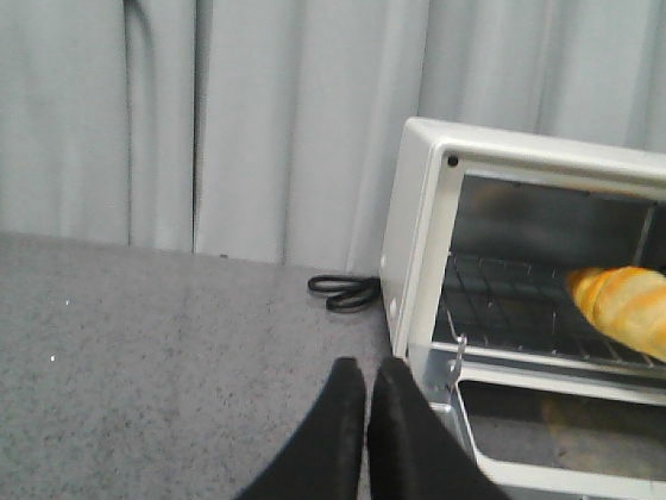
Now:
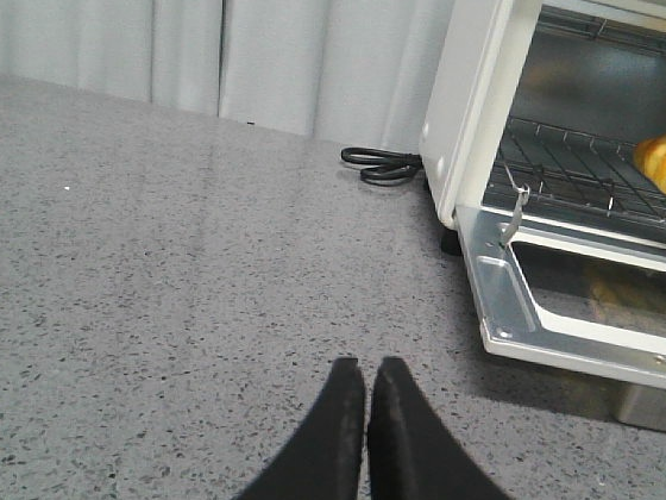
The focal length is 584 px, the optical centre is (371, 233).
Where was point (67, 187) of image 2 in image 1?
[52, 357]
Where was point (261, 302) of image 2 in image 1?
[231, 467]
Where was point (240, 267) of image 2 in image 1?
[213, 428]
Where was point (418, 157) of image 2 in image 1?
[378, 282]
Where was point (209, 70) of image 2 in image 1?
[184, 212]
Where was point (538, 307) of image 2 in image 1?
[478, 455]
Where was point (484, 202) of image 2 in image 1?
[434, 339]
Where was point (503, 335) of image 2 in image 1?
hidden
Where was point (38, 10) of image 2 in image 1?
[23, 170]
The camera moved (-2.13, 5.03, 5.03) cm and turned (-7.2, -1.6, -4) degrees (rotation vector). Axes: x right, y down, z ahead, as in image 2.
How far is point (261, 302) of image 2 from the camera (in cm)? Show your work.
Match in image 1: (231, 467)
Lens distortion: small
Without the rotation = (231, 467) rotated by (7.2, 1.6, 4) degrees = (241, 375)
Shift in y = 375 − 302 = 73 px
Pixels from centre = 375 − 233 = 142 px
Depth = (focal length × move down − pixels from centre × move ahead) / shift = (584 × 5.03 − 142 × 5.03) / 73 = (2937.52 − 714.26) / 73 = 2223.26 / 73 = 30.5 cm
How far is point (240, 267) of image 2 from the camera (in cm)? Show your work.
Match in image 1: (213, 428)
Lens distortion: small
Without the rotation = (213, 428) rotated by (7.2, 1.6, 4) degrees = (225, 338)
Shift in y = 338 − 267 = 71 px
Pixels from centre = 338 − 233 = 105 px
Depth = (focal length × move down − pixels from centre × move ahead) / shift = (584 × 5.03 − 105 × 5.03) / 71 = (2937.52 − 528.15) / 71 = 2409.37 / 71 = 33.9 cm
